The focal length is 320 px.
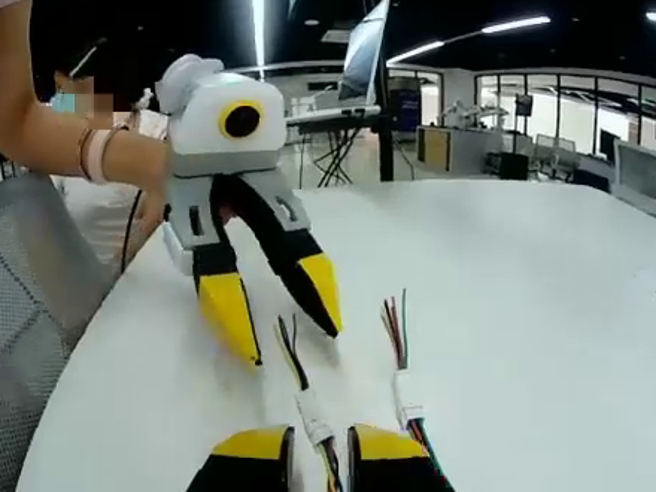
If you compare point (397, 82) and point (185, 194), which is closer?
point (185, 194)

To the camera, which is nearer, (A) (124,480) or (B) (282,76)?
(A) (124,480)

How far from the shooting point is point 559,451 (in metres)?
0.102

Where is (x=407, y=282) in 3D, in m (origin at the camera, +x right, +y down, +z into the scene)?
(0.069, 0.031, 0.267)

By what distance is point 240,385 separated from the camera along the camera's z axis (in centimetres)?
16.6

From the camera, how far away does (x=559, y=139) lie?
13.288 ft

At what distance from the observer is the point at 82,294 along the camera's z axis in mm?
245

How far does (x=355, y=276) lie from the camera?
0.280m

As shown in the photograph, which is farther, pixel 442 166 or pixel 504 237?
pixel 442 166

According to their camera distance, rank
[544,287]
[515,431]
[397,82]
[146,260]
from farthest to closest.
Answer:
[397,82] > [146,260] > [544,287] > [515,431]

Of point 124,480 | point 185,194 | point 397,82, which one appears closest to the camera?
point 124,480

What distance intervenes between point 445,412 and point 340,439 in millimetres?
57

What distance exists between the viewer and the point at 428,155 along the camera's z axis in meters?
5.001

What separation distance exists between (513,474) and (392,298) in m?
0.148

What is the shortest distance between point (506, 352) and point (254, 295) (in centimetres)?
20.2

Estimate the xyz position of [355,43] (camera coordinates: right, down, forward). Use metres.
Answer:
(0.074, -0.517, 0.680)

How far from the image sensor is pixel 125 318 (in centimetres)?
23.3

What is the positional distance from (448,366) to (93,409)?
22.9cm

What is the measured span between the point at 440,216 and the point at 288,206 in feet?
0.956

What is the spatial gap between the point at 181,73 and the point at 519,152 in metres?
5.716

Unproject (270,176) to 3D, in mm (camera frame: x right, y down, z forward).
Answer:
(-40, -50, 216)

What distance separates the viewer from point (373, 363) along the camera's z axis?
0.180 meters

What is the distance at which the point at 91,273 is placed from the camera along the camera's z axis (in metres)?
0.273
